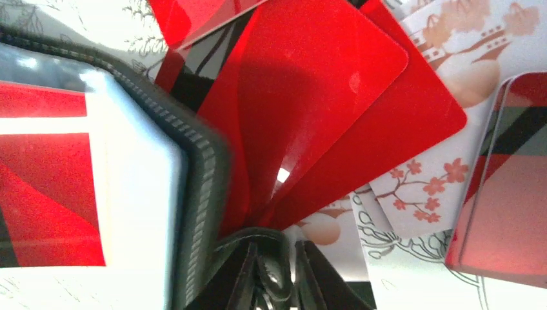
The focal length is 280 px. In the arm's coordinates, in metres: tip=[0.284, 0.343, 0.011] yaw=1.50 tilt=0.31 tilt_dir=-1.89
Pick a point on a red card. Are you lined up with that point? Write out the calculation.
Red card: at (295, 88)
Where the gripper would land: (280, 256)
Error right in the picture ≈ 0.005 m
Error up in the picture ≈ 0.056 m
Picture right, in the arm's axes = (cos(yaw), sin(yaw)) = (cos(1.50), sin(1.50)) = (0.071, 0.997)
Picture up, in the arm's axes = (-sin(yaw), cos(yaw)) = (-0.997, 0.071)
Move = error right * picture right + error up * picture up = 0.005 * (0.071, 0.997) + 0.056 * (-0.997, 0.071) = (-0.055, 0.009) m
New position = tip + move = (0.284, 0.343) + (-0.055, 0.009) = (0.229, 0.352) m
Distance to move = sqrt((-0.055)^2 + 0.009^2) = 0.056 m
Lined up (within 0.02 m)? 0.056 >= 0.02, so no
